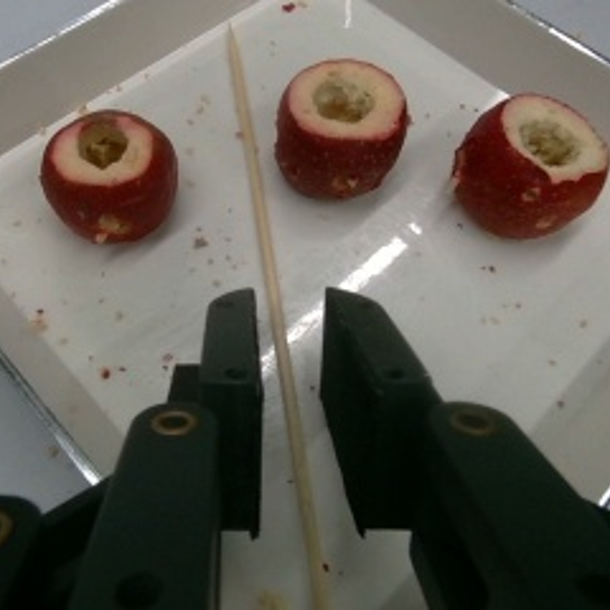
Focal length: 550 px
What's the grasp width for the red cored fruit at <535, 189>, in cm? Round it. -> Approximately 3 cm.
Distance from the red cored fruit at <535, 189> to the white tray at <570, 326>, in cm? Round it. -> Approximately 3 cm.
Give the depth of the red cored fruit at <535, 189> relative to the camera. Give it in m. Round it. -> Approximately 0.11 m.
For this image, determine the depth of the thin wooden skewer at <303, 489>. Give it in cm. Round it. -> Approximately 10 cm.
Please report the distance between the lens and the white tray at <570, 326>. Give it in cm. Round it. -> Approximately 12 cm.
